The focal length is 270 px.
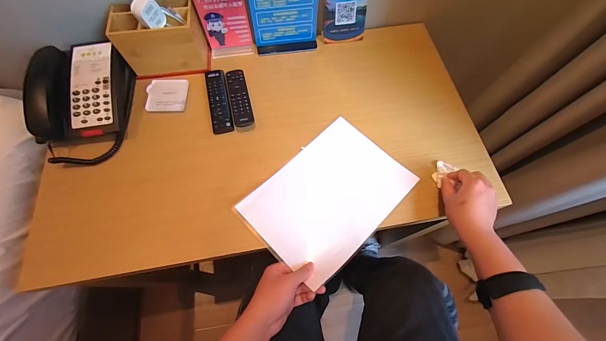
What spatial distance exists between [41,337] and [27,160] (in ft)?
1.204

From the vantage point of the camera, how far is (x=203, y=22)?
1.937 feet

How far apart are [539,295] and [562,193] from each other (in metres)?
0.272

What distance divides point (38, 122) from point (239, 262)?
0.706 m

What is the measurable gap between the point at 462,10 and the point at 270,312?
80.1cm

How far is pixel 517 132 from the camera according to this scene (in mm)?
617

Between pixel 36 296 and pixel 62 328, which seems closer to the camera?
pixel 36 296

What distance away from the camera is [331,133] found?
1.857 feet

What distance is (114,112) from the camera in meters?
0.549

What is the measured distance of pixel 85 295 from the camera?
68.2 cm

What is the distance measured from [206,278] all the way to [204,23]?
2.715 feet

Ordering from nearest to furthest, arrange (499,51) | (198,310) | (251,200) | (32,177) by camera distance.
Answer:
(251,200) → (32,177) → (499,51) → (198,310)

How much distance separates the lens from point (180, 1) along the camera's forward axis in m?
0.577

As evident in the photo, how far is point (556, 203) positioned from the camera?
1.690 ft

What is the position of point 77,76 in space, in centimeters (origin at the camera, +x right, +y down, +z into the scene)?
(-47.2, -19.6, 56.1)

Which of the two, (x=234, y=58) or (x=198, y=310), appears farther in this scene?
(x=198, y=310)

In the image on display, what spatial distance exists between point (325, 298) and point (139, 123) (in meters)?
0.554

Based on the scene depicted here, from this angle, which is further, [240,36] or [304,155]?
[240,36]

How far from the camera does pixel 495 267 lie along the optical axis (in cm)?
37.3

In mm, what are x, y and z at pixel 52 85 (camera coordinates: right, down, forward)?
(-490, -165, 524)

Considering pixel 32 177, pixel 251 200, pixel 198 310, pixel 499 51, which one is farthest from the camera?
pixel 198 310

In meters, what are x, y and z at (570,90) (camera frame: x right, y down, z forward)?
(0.499, -0.148, 0.501)

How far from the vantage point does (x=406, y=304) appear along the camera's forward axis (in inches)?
17.35
